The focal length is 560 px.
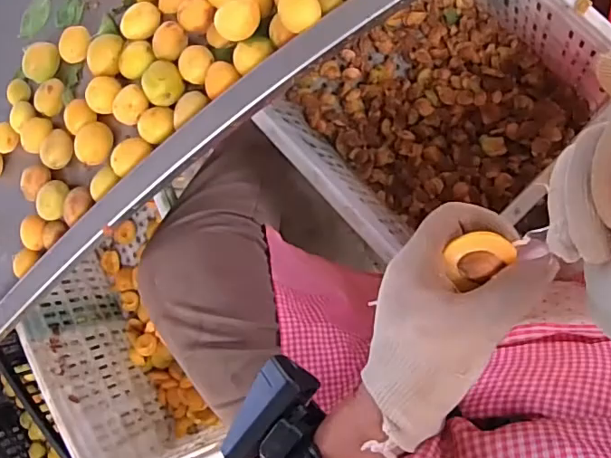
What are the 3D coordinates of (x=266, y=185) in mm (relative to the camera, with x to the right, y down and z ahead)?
(-53, -57, 745)

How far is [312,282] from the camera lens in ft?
1.96

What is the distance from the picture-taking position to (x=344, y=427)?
285 mm

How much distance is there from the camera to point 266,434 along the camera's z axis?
1.000 feet

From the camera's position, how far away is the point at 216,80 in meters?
0.48

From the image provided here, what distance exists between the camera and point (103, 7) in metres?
0.56

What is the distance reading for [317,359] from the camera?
1.645 feet

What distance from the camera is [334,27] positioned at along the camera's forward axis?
1.385 ft

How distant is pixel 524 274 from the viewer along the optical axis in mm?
263

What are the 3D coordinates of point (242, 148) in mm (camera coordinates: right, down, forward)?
(-86, -107, 738)

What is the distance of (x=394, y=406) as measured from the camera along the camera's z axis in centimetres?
26.8

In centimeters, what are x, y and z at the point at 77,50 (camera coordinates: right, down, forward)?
(-25.0, -18.6, 54.0)
